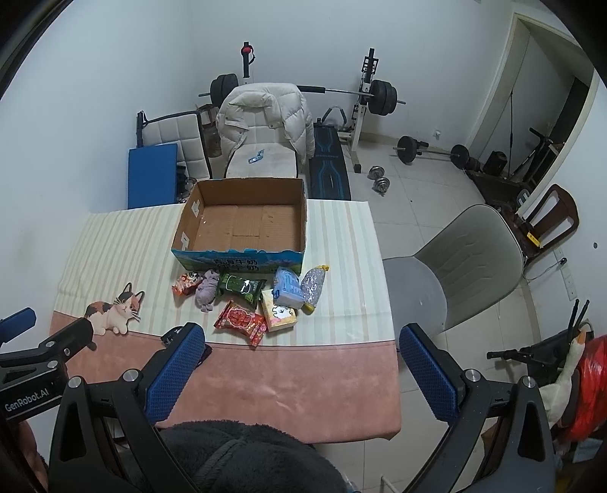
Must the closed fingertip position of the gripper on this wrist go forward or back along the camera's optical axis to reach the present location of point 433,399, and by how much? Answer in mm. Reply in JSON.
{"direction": "back", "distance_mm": 52}

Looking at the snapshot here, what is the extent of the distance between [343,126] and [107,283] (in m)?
2.284

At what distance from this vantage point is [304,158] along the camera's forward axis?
1523 mm

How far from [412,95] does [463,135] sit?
2.920 ft

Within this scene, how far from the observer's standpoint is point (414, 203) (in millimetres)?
1801

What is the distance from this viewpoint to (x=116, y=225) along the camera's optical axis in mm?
685

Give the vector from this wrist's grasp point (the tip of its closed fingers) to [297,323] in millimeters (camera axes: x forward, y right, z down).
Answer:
(425, -16, 123)

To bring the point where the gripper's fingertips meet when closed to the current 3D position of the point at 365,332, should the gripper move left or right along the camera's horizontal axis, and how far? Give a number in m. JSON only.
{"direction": "right", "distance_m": 0.152}

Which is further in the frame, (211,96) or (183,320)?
(211,96)

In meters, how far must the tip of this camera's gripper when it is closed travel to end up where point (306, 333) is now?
0.437

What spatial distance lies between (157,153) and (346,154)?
1660mm

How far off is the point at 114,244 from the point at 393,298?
3.620 feet

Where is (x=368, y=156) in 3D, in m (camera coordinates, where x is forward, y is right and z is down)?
(2.111, 0.651, -1.014)

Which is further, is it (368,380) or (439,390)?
(368,380)

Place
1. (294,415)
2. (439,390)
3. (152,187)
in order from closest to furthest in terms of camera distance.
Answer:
1. (439,390)
2. (294,415)
3. (152,187)

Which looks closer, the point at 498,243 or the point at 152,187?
the point at 498,243

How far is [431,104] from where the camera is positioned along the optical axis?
5.816 feet

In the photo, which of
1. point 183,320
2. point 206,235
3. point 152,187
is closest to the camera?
point 183,320

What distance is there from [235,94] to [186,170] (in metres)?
0.551

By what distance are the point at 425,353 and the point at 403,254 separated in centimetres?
155.7

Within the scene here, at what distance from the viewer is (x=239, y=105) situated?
3.808 feet

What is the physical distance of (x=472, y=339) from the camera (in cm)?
119.1

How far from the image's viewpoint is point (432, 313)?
86.9 cm

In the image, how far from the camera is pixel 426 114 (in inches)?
74.49

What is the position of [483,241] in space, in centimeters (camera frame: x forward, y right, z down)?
(69.3, 68.4, -6.5)

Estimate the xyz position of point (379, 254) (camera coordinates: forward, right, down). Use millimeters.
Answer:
(670, 224, -11)

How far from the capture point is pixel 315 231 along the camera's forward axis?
70.4 cm
